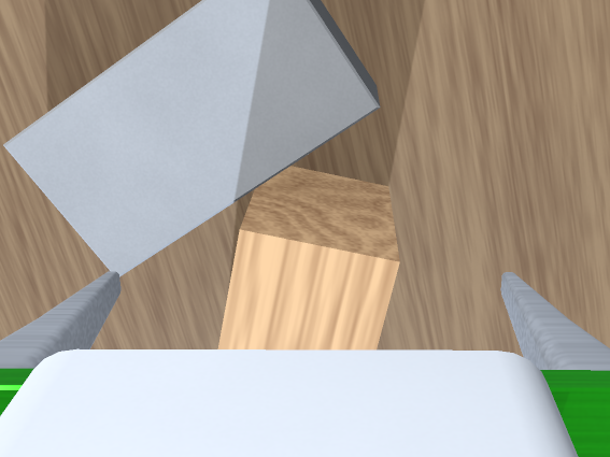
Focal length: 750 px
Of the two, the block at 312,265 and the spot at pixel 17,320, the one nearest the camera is the block at 312,265.
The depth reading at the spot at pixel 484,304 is 241 mm.
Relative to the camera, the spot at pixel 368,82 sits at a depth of 198 mm.
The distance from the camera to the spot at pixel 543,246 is 232 mm.
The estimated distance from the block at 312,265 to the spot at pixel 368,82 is 54 mm.
